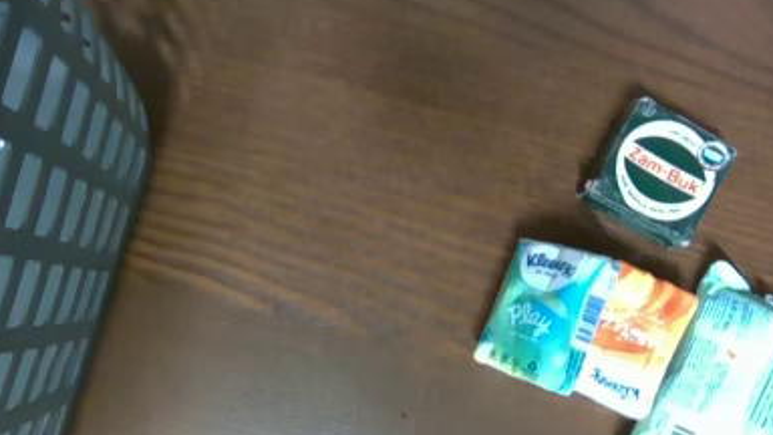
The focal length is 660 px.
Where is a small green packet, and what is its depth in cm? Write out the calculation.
Position in the image: (665, 166)
Opposite edges: (630, 226), (690, 121)
Apparent size = sqrt((690 - 630)^2 + (226 - 121)^2) = 121 px
Physical size ≈ 6.7 cm
Distance from the camera = focal length * physical size / apparent size = 660 * 6.7 / 121 = 36.5 cm
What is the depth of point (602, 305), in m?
0.343
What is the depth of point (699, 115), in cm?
38.5
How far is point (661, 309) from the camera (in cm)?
35.2
